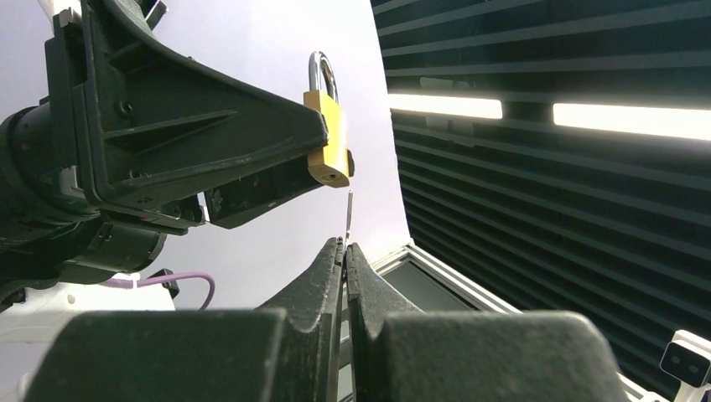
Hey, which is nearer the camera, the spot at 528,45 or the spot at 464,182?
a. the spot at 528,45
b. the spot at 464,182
a. the spot at 528,45
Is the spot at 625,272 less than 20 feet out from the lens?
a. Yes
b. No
a. Yes
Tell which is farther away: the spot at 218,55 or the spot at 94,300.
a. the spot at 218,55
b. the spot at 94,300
a. the spot at 218,55
